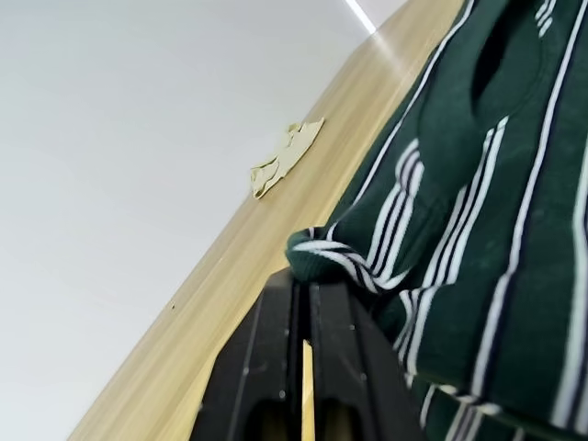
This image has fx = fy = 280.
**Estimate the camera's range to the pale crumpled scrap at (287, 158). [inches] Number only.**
25.2

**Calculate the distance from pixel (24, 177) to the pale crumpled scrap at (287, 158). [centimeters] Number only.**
49.4

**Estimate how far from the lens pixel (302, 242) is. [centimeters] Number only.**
8.1

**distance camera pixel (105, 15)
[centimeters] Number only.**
53.8

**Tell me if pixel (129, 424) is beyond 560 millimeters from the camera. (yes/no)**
no

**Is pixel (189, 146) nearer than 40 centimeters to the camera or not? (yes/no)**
no

